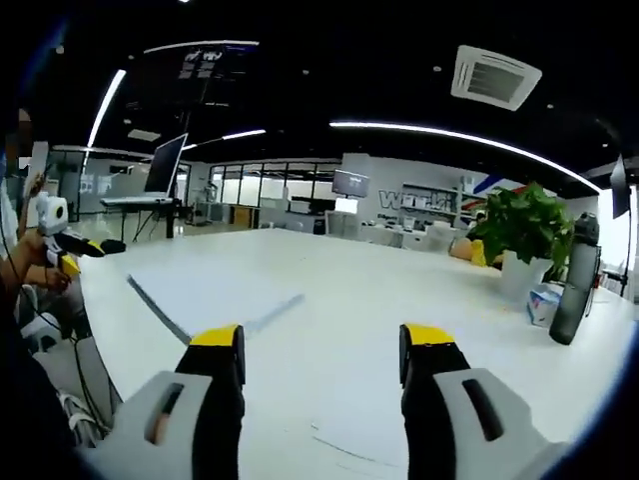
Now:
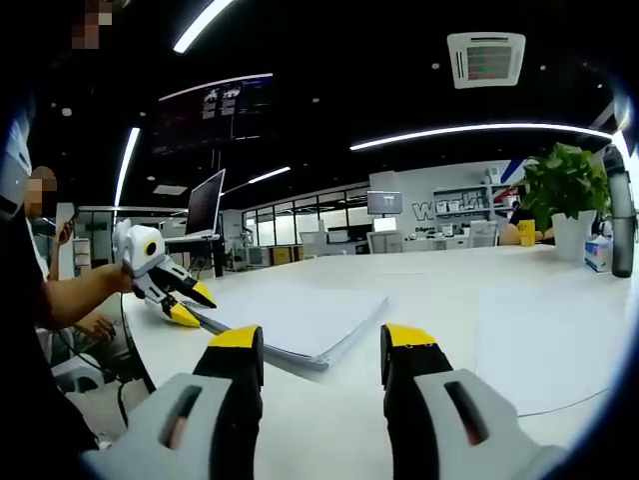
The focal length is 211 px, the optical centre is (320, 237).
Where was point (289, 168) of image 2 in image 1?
[264, 131]
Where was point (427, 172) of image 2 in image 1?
[402, 164]
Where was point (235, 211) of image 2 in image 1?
[204, 164]
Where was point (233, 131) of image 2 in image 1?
[204, 95]
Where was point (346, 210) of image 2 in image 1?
[314, 182]
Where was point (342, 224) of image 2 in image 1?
[307, 195]
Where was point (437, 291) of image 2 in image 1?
[353, 297]
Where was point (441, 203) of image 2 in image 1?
[409, 196]
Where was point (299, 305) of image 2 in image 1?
[217, 287]
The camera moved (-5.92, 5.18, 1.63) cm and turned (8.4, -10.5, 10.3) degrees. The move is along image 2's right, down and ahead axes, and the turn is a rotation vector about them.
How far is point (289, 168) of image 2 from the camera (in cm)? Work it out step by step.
Match in image 1: (264, 131)
Lens distortion: too large to triangulate
Depth ≈ 473.2 cm
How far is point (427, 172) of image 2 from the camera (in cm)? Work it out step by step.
Match in image 1: (402, 164)
Lens distortion: too large to triangulate
Depth ≈ 473.4 cm
